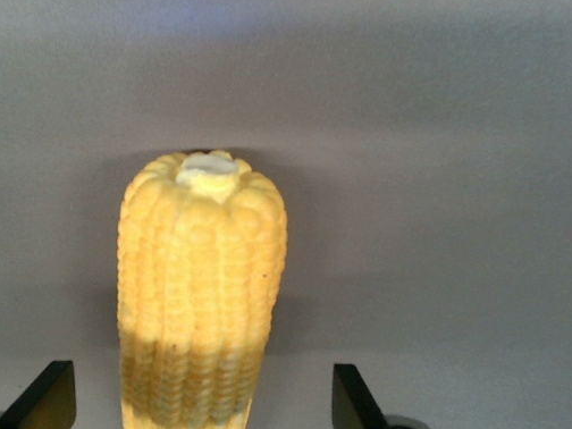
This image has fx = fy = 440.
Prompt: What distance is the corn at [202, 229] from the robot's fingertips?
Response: 7.6 cm, roughly.

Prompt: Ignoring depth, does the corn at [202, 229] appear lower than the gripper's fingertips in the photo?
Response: No.

